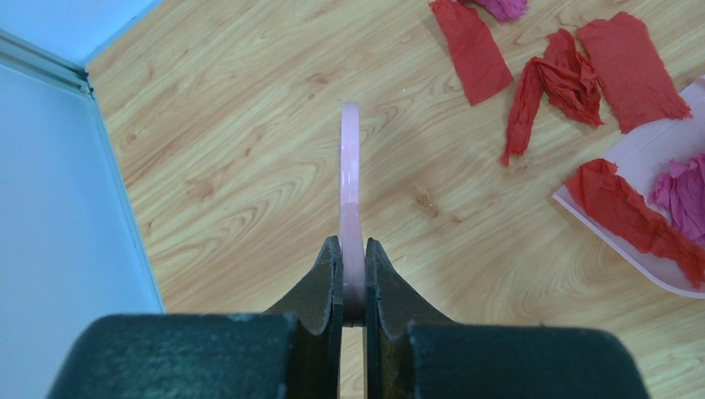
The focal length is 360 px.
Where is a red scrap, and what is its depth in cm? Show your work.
Position in the image: (483, 72)
Endpoints: (451, 54), (490, 35)
Apparent span = √((490 − 451)² + (54 − 35)²) = 43 px
True span ≈ 4.0 cm
Depth = focal length × true span / apparent span = 360 × 4.0 / 43 = 33.5 cm
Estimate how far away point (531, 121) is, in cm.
31.6
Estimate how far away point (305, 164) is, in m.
0.385
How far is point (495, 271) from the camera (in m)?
0.314
